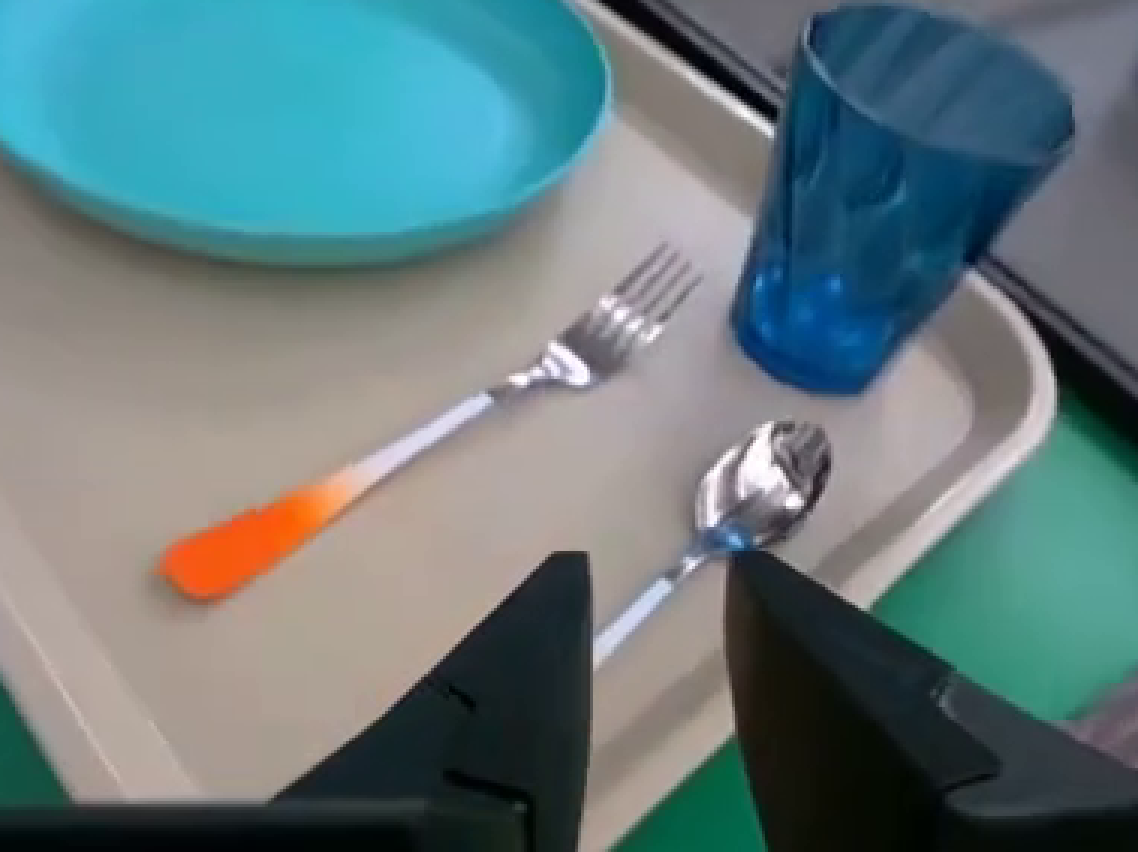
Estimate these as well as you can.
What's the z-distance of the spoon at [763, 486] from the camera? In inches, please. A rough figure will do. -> The camera is 12 in from the spoon at [763, 486].
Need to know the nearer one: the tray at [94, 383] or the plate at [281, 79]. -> That's the tray.
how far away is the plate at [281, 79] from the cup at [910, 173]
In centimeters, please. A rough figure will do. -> It comes to 24 cm.
